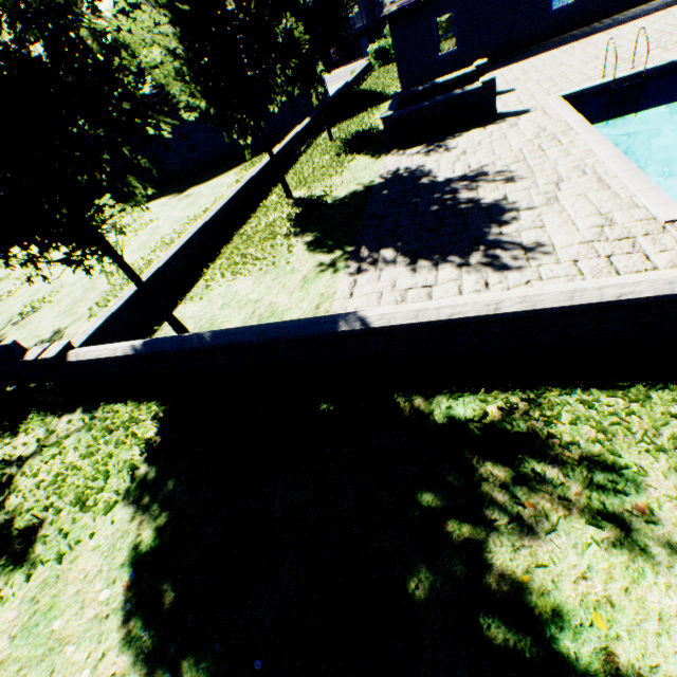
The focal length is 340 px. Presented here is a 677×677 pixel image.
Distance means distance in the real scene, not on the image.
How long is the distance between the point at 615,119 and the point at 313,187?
9.37m

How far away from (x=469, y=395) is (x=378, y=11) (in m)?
70.3

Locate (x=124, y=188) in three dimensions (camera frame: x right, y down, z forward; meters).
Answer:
(-3.41, -2.39, 5.39)

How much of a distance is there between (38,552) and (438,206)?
29.4 ft

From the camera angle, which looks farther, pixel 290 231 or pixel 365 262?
pixel 290 231

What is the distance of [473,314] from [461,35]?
20102 mm

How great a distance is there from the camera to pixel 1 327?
12508 millimetres

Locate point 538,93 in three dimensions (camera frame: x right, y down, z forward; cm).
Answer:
(649, -792, 1095)

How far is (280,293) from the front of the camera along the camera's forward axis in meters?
7.17

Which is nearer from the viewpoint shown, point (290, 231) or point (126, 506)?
point (126, 506)

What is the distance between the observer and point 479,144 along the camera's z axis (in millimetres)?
9477

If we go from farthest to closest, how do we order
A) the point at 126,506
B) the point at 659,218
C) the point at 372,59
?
the point at 372,59 > the point at 659,218 > the point at 126,506

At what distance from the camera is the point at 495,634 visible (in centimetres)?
244

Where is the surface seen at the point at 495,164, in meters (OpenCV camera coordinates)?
(3.79, -4.20, 8.16)

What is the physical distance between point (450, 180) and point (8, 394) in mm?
11847

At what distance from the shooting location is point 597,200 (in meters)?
5.76

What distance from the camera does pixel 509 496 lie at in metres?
3.04

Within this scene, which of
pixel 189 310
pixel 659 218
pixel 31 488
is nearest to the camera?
pixel 659 218

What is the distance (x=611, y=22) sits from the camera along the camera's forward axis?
1452 cm

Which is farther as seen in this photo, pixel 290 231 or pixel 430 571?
pixel 290 231

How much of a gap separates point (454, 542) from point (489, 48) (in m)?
22.2

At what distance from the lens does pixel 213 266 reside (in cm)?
952

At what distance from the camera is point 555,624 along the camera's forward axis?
2.37 meters
